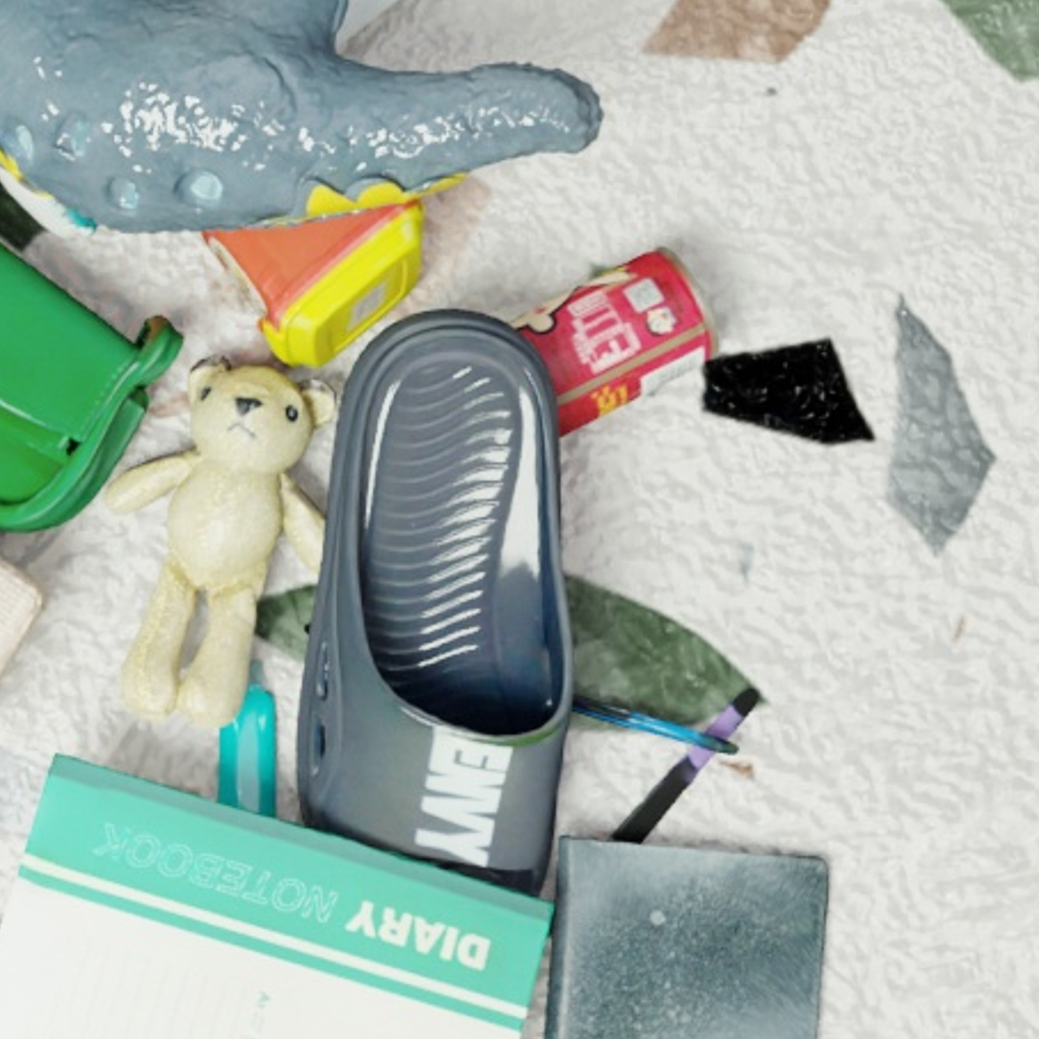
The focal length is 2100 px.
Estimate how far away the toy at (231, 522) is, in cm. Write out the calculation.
Endpoints: (240, 365), (196, 725)
Physical size ~ 14.9 cm
Apparent size = sqrt((240 - 196)**2 + (725 - 365)**2) = 363 px
Distance = focal length * physical size / apparent size = 2100 * 14.9 / 363 = 86.2 cm
